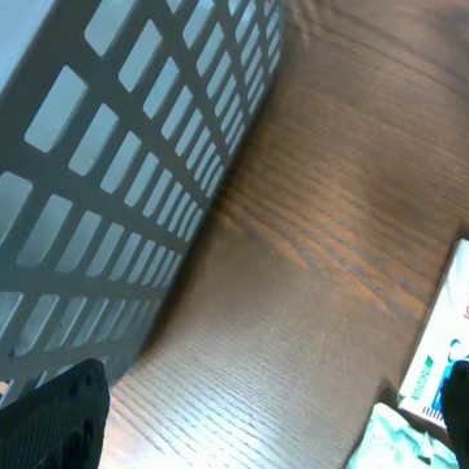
the package at (464, 336) offset left or right (centimeters; use signs: + is right) = 13.5
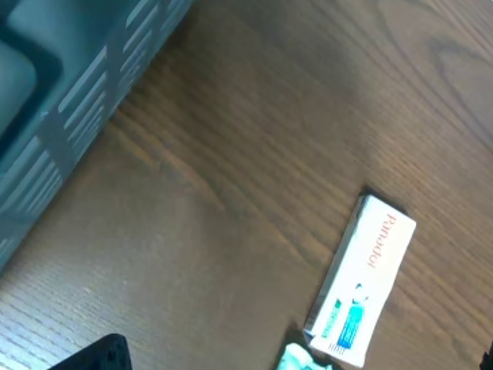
the package at (364, 269) offset left or right (centimeters; use signs: + is right) = 4.9
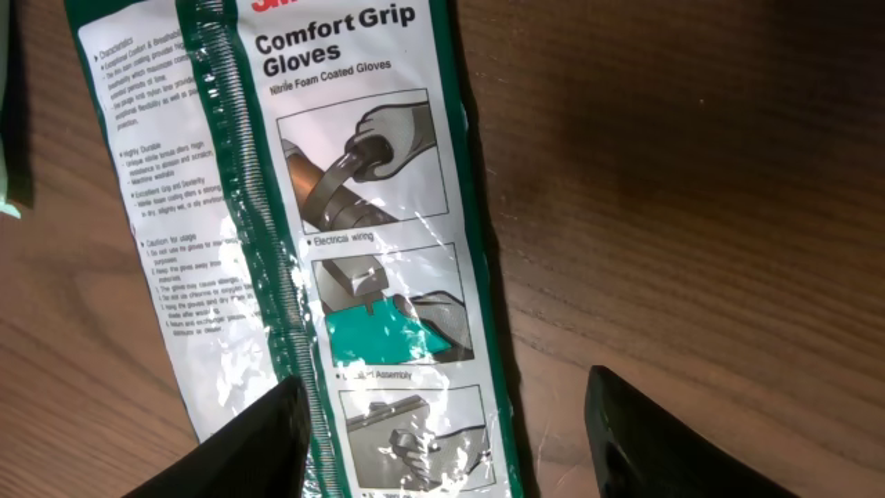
the package at (278, 103) offset left or right (centimeters; positive means right) = -5.1
